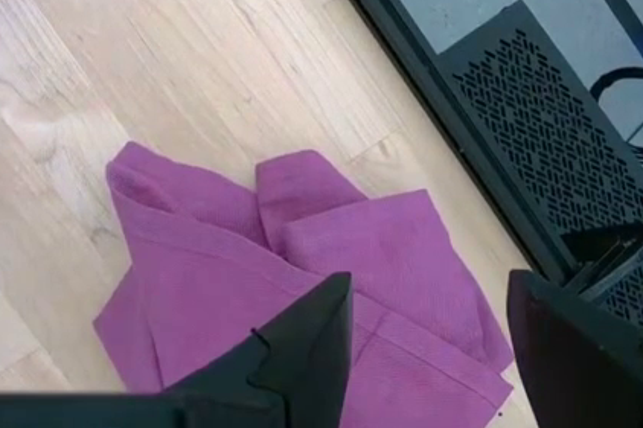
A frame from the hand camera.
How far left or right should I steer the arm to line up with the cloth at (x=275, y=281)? 6.4 cm left
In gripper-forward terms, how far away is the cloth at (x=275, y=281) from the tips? Around 12.3 cm
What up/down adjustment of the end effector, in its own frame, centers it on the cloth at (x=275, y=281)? 6.5 cm down
